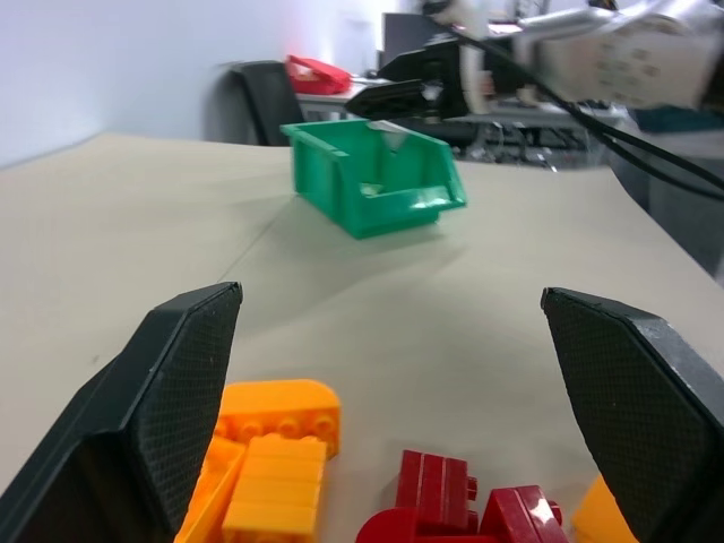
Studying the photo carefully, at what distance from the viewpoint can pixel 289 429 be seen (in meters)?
0.187

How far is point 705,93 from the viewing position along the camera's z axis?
28.3 centimetres

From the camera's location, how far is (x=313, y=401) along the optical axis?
0.192 m

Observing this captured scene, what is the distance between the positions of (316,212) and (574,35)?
277 millimetres

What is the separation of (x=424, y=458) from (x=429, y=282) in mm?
183

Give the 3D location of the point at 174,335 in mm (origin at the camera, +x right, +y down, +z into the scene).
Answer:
(-29, 10, 69)

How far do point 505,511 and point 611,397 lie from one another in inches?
3.79

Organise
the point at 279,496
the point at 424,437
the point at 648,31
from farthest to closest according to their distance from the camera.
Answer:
the point at 648,31 > the point at 424,437 > the point at 279,496

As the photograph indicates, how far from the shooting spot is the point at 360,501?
185 millimetres

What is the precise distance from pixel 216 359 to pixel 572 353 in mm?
71

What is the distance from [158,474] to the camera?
0.062 metres

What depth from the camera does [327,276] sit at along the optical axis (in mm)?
353

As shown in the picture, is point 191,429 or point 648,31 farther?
point 648,31

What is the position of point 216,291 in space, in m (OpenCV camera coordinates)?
(-0.030, 0.004, 0.091)

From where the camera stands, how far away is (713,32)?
0.269 metres

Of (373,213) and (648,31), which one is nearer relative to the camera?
(648,31)

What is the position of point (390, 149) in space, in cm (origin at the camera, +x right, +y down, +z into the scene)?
(3.3, -13.6, 49.4)

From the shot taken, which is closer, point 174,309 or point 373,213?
point 174,309

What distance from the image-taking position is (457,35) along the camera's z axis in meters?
0.327

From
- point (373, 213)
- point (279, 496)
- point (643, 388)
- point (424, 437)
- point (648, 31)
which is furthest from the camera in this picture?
point (373, 213)

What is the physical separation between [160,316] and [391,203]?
34.4cm

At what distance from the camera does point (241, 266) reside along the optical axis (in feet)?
1.196

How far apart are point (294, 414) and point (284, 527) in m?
0.049
